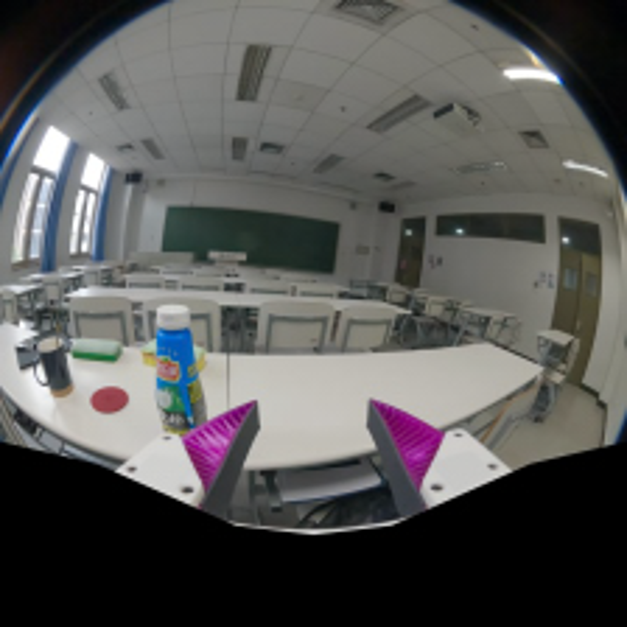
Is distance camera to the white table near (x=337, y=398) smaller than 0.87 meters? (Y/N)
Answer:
Y
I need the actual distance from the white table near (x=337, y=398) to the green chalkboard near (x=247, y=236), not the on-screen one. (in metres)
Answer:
6.27 meters
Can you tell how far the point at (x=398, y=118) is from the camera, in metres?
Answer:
2.18 meters
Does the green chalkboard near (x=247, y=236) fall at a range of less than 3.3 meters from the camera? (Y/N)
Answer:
N
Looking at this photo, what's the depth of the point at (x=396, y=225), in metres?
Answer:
7.08 meters
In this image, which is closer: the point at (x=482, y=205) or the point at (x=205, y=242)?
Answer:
The point at (x=482, y=205)
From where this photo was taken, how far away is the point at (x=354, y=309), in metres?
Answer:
1.55 meters
